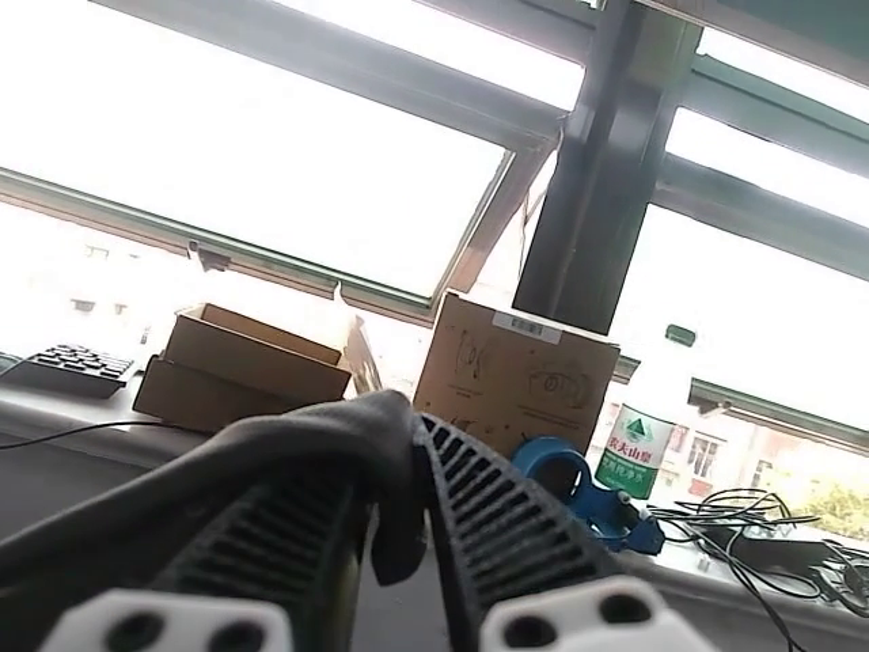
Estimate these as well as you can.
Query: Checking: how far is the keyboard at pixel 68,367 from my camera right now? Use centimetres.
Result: 57.8 cm.
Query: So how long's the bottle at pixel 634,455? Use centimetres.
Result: 15.5 cm.
